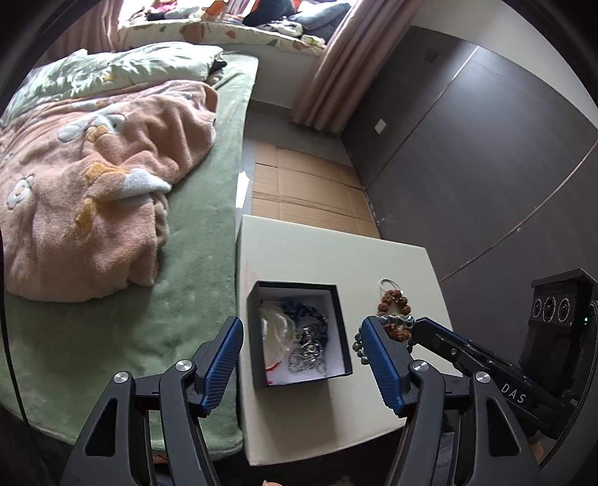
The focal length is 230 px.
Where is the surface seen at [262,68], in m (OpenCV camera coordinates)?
(-0.258, -1.287, 1.139)

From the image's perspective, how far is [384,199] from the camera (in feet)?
3.839

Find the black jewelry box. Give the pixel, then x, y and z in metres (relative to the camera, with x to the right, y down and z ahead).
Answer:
[299,333], at (-0.002, 0.093, 0.281)

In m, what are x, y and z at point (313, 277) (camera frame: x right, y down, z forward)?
(0.019, 0.027, 0.350)

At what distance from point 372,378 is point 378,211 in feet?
3.503

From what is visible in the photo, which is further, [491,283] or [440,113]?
[440,113]

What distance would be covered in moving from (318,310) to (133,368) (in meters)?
0.243

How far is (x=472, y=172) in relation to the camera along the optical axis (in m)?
0.660

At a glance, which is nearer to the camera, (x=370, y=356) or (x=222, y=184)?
(x=370, y=356)

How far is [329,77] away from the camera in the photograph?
1.128 metres

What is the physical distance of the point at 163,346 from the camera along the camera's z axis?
217 mm

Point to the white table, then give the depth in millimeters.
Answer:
[307,247], 375 millimeters

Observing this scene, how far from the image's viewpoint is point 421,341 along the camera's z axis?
0.487 feet

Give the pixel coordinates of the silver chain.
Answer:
(308, 355)

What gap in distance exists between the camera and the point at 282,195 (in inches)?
42.02

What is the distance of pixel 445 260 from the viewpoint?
786mm

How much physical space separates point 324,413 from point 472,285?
72.4 cm

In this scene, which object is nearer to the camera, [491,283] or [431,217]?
[491,283]

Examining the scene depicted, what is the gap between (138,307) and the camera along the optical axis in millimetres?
224

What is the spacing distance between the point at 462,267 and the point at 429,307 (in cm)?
45.1
